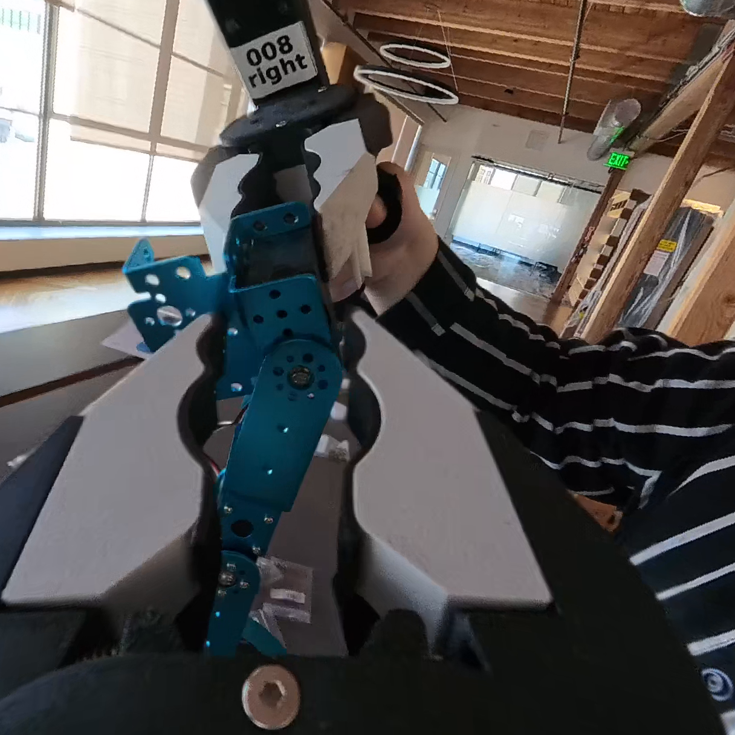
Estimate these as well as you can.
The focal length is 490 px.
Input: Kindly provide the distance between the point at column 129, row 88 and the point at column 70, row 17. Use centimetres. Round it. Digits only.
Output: 74
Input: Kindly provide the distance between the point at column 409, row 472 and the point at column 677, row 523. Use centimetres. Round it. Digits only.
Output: 33
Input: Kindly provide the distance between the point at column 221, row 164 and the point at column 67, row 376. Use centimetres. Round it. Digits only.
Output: 51
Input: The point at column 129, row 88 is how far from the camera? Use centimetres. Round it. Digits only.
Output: 393
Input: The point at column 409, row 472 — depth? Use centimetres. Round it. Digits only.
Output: 8
